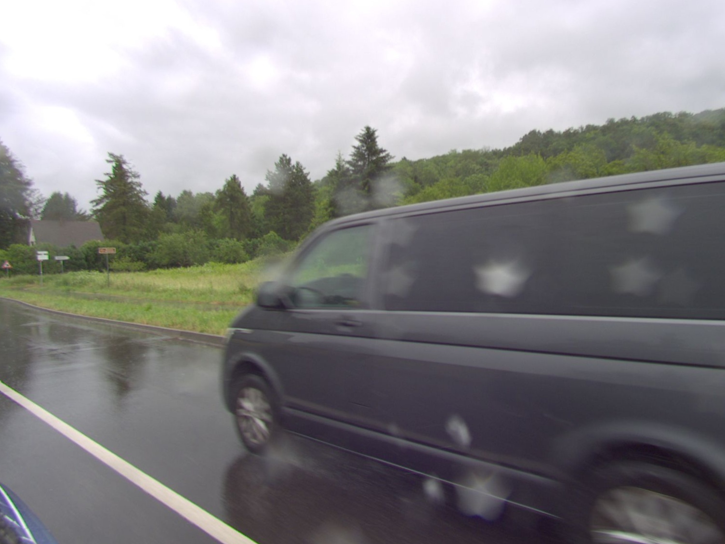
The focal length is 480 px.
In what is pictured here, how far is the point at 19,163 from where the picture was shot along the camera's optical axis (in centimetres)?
8055

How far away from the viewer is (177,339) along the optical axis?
11832mm

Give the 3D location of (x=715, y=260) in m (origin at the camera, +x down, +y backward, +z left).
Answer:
(-0.76, -30.75, -23.70)

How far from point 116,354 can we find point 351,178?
35488 millimetres

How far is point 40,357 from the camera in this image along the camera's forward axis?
856 centimetres

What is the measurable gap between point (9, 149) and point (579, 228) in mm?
84377

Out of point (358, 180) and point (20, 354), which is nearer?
point (20, 354)

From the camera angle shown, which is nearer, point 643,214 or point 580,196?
point 580,196

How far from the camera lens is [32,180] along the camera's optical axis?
8201 cm

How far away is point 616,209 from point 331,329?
4983cm

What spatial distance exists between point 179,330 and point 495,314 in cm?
742

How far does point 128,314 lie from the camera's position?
14.7m

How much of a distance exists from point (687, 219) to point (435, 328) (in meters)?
45.2

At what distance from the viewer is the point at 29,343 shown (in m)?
10.1

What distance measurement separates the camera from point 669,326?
1825mm

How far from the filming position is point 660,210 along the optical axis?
178 ft

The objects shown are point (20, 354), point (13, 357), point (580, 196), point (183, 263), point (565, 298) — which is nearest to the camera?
point (13, 357)

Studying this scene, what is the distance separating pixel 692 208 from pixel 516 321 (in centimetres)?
4276

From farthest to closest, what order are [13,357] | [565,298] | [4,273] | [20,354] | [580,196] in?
[4,273], [580,196], [565,298], [20,354], [13,357]

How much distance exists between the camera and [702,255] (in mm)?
34411

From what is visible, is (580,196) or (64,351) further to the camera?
(580,196)

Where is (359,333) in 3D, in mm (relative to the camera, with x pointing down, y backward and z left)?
(1059, -8561, 43)

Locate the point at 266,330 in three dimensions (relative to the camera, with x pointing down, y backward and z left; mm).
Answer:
(1073, -9271, 1812)
